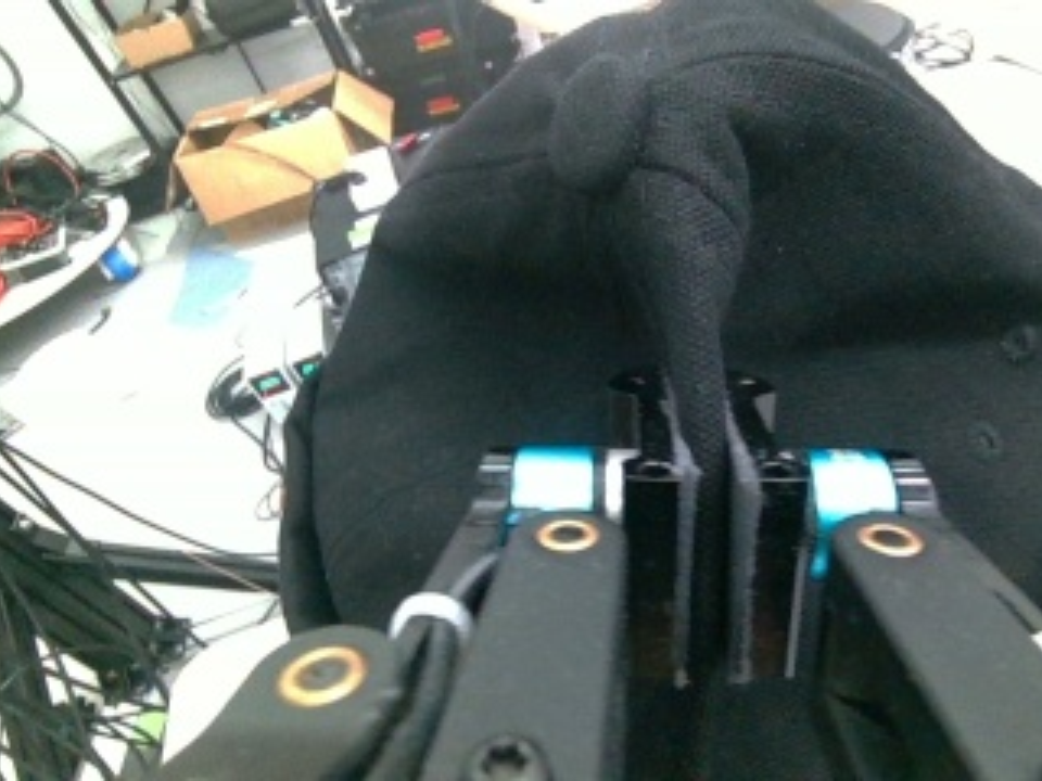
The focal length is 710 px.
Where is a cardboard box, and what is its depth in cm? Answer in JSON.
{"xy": [271, 141], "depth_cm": 208.0}
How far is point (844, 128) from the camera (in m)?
0.097
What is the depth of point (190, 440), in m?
1.632
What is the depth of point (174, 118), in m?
2.597
